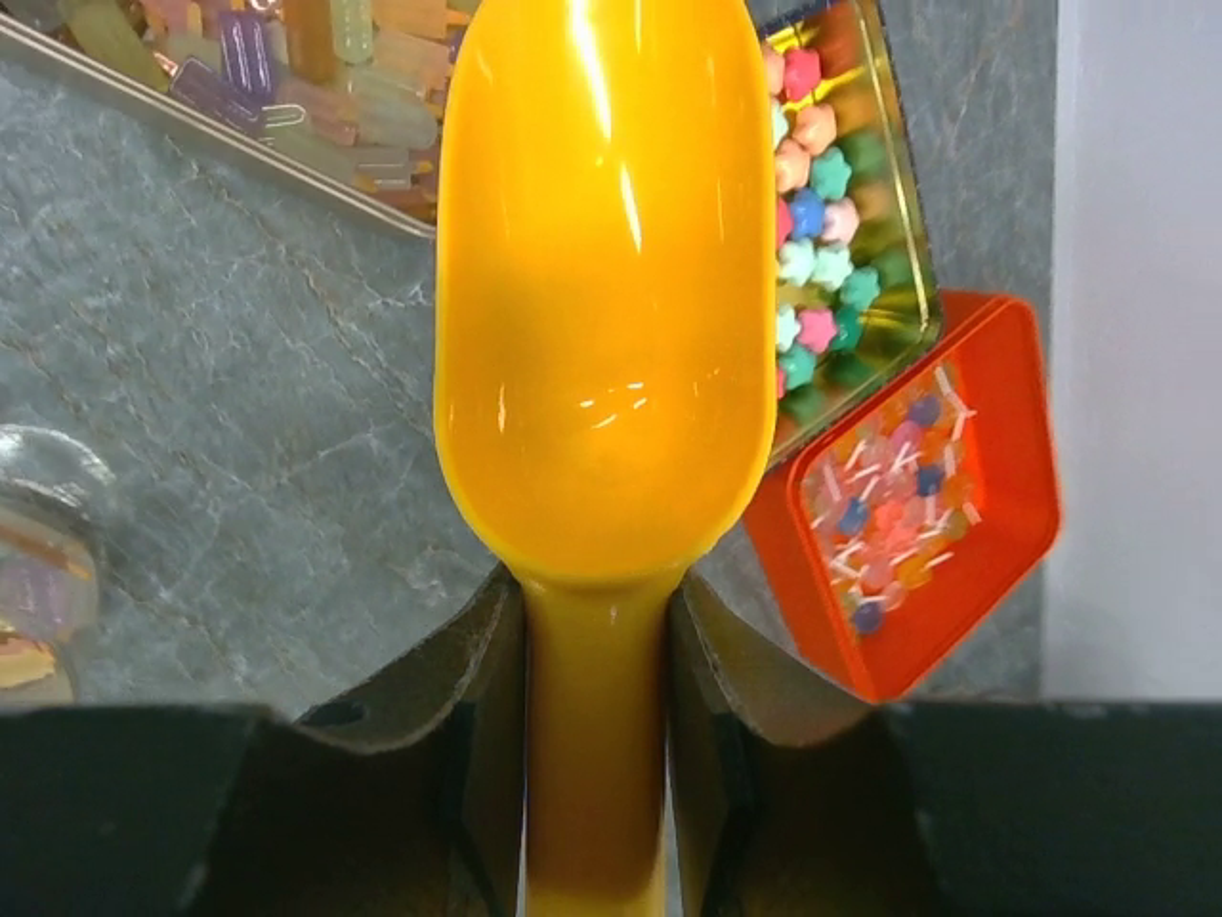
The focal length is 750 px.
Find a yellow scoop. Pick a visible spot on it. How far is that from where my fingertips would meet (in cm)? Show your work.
Where the fingertips would meet: pixel (598, 565), depth ≈ 14.9 cm
Yellow scoop: pixel (608, 214), depth ≈ 12.3 cm
Ahead = object depth - fingertip depth = 12.3 - 14.9 = -2.6 cm
Right of the fingertips ≈ 0.2 cm
Down from the fingertips ≈ -6.1 cm
Distance = √(ahead² + right² + down²) = √((-2.6)² + 0.2² + (-6.1)²) = 6.6 cm
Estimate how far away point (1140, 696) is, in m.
0.581
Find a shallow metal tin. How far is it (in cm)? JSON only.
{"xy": [842, 29], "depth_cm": 32.5}
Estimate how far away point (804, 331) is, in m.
0.379
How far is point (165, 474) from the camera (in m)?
0.271
